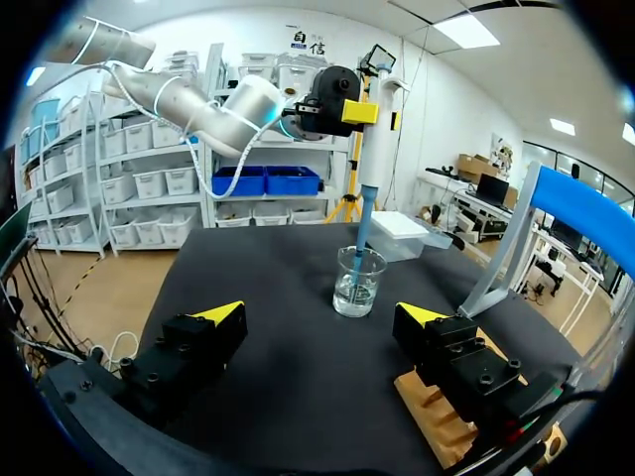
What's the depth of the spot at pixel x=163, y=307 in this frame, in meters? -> About 0.229 meters
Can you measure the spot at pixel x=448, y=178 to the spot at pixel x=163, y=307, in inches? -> About 91.9 inches
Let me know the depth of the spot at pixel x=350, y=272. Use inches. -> About 9.6 inches
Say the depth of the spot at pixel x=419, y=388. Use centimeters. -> About 15.4 centimeters
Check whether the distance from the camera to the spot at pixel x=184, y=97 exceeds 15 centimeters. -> Yes
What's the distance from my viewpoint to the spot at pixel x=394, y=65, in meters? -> About 1.819 meters
